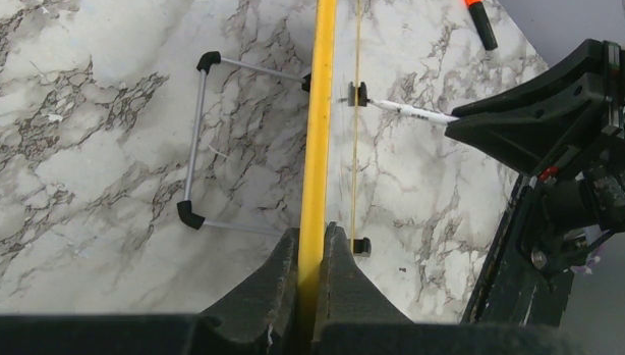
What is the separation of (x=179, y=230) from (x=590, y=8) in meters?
0.71

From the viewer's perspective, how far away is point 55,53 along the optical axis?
1.092 ft

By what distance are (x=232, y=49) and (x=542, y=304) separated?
0.47 meters

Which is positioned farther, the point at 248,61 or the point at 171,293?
the point at 248,61

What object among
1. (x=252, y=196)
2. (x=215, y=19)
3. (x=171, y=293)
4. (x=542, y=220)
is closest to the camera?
(x=171, y=293)

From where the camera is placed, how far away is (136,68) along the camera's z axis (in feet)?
1.19

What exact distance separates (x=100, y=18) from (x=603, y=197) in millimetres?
553

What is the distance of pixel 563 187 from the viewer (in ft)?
1.85

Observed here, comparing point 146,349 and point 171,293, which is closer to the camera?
point 146,349

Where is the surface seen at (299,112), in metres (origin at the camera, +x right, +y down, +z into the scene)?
(-0.012, -0.063, 0.434)

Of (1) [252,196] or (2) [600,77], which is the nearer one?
(2) [600,77]

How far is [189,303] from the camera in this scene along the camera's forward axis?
329 mm

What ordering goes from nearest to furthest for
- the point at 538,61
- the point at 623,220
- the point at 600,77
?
the point at 600,77 → the point at 623,220 → the point at 538,61

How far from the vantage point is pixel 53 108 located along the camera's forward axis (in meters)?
0.32

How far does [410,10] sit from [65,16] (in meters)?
0.41

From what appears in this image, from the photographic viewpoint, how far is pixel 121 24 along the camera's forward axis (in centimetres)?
36.6

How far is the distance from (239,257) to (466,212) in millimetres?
292

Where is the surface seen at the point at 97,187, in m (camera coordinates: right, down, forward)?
(-0.153, 0.007, 0.321)

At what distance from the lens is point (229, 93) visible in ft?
1.31

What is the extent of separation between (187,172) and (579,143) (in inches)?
11.76

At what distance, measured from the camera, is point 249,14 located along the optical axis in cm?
43.7

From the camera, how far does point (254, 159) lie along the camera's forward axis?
39.3cm

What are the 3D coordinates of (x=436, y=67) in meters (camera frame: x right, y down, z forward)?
(0.163, -0.144, 0.572)
